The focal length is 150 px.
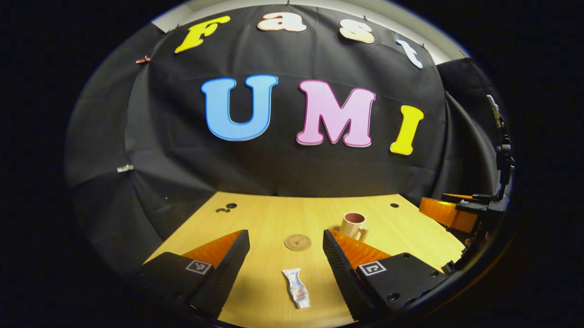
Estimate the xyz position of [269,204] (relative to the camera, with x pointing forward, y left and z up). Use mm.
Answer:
(673, 105, -214)

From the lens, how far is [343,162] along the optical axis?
673 mm

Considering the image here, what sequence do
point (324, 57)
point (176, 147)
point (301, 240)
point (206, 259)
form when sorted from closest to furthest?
point (206, 259), point (301, 240), point (324, 57), point (176, 147)

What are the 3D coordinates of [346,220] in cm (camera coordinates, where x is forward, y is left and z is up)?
(40.6, -16.5, -19.5)

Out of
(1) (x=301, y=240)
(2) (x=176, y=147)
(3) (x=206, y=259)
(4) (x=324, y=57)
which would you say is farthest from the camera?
(2) (x=176, y=147)

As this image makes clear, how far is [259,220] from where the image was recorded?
54.0 centimetres

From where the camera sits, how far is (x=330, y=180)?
71.2cm

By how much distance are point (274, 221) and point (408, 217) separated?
64.0 cm

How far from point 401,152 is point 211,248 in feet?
2.87

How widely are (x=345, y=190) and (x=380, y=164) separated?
24.3 cm

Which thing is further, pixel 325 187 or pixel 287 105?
pixel 325 187

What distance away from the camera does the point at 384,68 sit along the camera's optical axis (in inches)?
19.45

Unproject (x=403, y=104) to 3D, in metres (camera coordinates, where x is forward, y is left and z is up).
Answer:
(0.560, -0.577, 0.350)

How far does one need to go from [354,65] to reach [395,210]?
827 millimetres

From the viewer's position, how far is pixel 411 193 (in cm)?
76.5

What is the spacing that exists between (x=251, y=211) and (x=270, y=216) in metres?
0.09

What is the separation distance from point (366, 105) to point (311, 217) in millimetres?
603

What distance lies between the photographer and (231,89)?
51.0cm

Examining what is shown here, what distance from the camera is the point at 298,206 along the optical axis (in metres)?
0.67

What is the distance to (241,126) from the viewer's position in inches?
22.25

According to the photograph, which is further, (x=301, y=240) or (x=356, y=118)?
(x=356, y=118)

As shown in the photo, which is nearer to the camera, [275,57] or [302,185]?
[275,57]

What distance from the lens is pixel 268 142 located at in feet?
2.02
